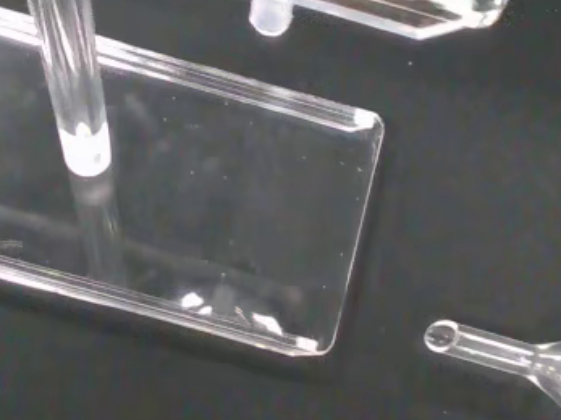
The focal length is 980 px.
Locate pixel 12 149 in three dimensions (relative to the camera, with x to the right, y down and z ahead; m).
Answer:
(-0.093, -0.021, 0.347)

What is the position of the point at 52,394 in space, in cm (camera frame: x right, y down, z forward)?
(-7.3, 6.0, 31.7)

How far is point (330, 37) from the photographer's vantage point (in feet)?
1.249

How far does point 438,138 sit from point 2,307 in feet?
0.549

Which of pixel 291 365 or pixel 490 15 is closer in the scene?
pixel 490 15

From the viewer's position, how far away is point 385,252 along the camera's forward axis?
13.72 inches

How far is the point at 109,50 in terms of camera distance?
36.7 centimetres

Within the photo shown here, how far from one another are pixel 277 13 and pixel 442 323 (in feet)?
0.465

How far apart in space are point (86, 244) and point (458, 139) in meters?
0.141

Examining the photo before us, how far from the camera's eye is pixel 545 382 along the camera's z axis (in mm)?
332

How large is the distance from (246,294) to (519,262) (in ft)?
0.325

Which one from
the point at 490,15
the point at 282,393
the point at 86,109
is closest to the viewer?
the point at 490,15

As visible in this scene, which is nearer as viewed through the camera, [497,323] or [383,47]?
[497,323]

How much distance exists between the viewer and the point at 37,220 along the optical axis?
33.9 centimetres

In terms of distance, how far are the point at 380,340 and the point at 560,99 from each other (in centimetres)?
12.2

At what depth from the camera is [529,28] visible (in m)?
0.392

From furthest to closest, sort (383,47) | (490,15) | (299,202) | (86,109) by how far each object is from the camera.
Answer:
(383,47)
(299,202)
(86,109)
(490,15)

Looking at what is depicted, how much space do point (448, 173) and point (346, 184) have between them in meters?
0.039

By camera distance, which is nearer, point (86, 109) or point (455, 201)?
point (86, 109)

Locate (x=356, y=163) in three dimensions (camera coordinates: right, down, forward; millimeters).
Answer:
(28, -17, 360)

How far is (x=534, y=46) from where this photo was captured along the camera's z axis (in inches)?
15.31

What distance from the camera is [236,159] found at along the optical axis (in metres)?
0.356

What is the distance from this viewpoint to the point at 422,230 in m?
0.354
